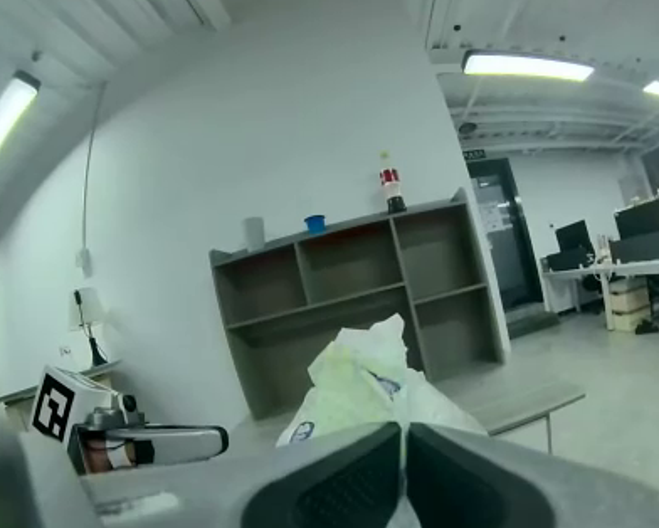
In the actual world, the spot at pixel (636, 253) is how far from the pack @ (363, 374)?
about 288.4 cm
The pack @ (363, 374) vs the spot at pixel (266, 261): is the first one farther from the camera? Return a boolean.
false
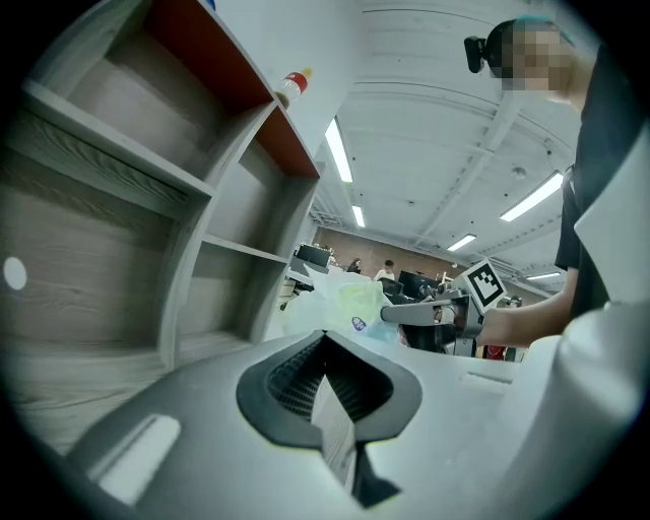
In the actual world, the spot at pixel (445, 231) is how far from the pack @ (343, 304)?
about 444.2 cm
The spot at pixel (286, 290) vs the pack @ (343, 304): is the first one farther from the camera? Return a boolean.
true
